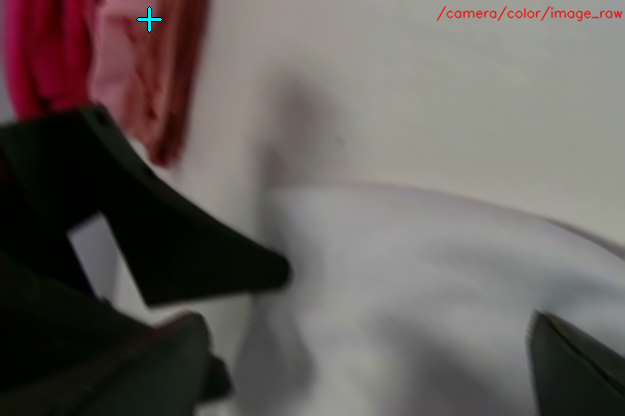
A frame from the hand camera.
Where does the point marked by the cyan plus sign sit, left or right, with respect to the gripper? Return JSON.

{"result": "left"}

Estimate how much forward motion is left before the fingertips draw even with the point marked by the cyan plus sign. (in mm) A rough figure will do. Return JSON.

{"result_mm": 302}

